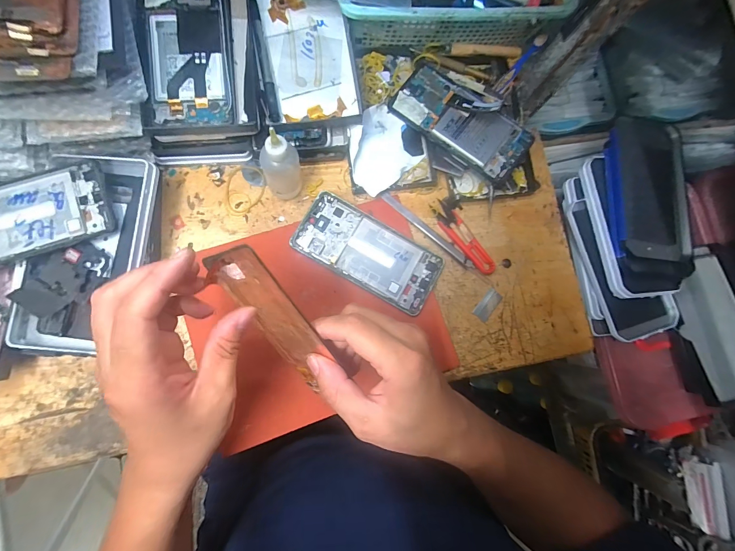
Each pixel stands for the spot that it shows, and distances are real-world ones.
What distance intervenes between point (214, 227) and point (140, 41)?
0.571 ft

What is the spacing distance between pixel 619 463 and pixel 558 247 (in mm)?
338

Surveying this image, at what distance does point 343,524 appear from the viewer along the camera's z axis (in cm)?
26.8

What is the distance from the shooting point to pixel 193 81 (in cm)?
29.6

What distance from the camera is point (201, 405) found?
205mm

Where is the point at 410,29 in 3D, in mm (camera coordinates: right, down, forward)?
(47, -271, 359)

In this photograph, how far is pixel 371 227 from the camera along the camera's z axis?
36.2 cm

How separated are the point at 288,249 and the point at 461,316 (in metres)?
0.204

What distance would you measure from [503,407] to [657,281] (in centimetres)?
57.9

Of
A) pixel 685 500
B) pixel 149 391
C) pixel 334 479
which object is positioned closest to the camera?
pixel 149 391

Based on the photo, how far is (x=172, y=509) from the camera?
0.216 m

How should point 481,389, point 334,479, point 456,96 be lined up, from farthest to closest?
point 481,389 > point 456,96 > point 334,479

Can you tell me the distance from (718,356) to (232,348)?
0.543m

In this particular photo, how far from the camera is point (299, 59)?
34.0 centimetres

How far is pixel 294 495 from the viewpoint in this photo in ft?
1.036

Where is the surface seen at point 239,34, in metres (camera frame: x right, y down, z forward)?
(-0.123, -0.230, 0.310)

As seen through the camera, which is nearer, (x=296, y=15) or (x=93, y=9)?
(x=93, y=9)

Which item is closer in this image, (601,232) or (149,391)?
(149,391)

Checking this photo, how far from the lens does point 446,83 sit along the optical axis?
37.0cm

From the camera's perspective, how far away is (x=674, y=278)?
374 mm

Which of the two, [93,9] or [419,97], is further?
[419,97]

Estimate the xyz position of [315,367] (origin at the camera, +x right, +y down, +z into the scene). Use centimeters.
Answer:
(-3.8, 6.7, 23.7)

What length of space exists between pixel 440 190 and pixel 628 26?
44.8 centimetres
